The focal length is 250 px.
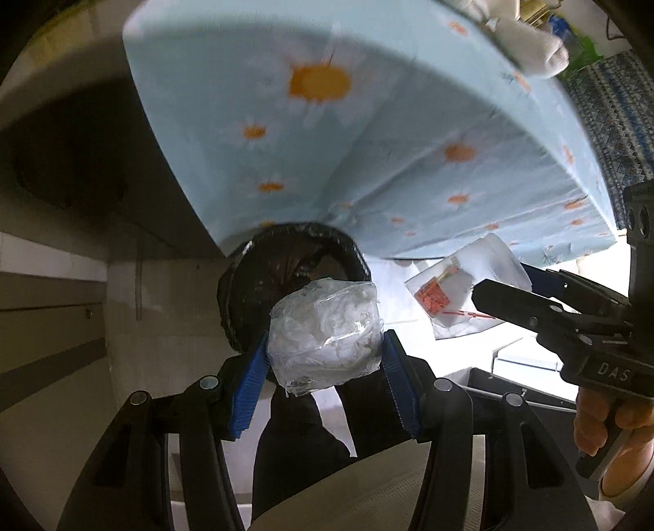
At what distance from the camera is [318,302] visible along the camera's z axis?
10.4 centimetres

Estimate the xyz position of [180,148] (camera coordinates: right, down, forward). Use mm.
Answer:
(-86, -73, 116)

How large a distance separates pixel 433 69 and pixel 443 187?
14.2 cm

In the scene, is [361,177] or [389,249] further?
[389,249]

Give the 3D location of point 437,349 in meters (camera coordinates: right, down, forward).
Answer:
(0.527, 0.369, 1.107)

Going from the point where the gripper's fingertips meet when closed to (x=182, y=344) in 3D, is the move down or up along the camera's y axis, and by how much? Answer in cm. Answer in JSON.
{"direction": "down", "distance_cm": 21.4}

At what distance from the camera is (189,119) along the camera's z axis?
0.308 feet

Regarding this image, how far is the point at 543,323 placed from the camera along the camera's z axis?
85 millimetres

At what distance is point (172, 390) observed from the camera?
0.726 m

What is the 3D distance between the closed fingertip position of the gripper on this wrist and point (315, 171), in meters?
0.125

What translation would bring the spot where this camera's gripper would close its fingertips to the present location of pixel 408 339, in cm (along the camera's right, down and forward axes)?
(35.4, 26.0, 92.8)

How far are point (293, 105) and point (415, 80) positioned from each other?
2.23 inches

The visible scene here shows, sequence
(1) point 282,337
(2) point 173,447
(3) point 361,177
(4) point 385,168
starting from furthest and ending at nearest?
(2) point 173,447, (3) point 361,177, (4) point 385,168, (1) point 282,337

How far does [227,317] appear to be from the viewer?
330 millimetres

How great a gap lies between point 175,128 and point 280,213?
203 millimetres

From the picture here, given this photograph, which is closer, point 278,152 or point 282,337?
point 282,337

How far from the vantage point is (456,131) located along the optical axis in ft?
0.368

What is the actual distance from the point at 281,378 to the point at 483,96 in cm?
16.0

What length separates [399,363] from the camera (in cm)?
9.1

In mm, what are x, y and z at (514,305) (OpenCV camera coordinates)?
(93, 16, 100)

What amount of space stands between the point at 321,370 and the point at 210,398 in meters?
0.047

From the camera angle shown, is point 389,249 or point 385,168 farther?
point 389,249

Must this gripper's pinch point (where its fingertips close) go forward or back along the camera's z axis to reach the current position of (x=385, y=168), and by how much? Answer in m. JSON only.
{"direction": "forward", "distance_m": 0.045}

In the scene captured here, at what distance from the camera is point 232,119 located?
103 millimetres

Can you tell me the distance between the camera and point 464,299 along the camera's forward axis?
14.1 centimetres

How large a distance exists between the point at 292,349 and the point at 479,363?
1.513 meters

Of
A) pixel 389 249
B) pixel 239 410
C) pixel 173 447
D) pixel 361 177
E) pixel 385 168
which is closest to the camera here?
pixel 239 410
